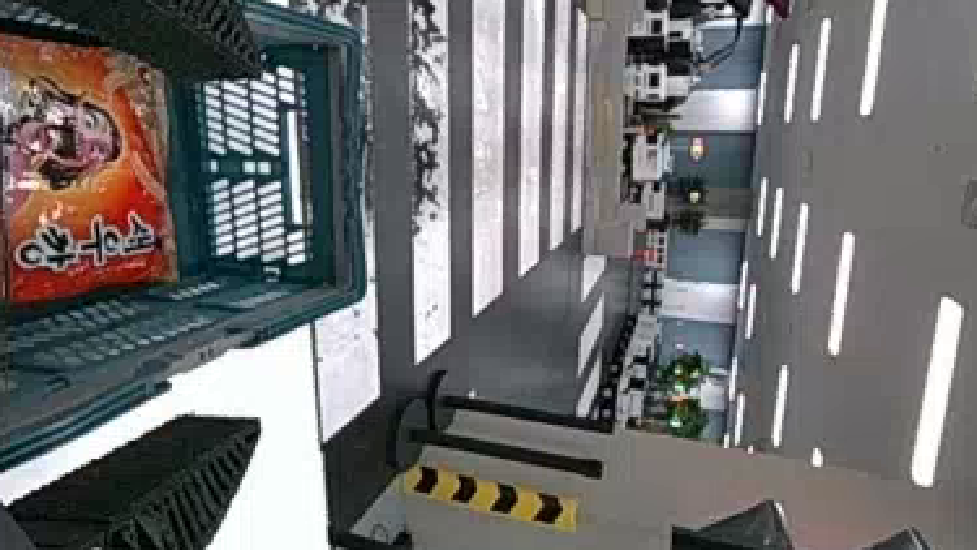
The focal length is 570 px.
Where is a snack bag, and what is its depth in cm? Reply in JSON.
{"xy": [89, 233], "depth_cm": 34.7}
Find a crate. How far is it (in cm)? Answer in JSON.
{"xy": [264, 173], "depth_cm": 44.9}
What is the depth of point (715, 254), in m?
14.01
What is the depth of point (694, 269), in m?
14.26
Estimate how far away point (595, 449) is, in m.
2.89
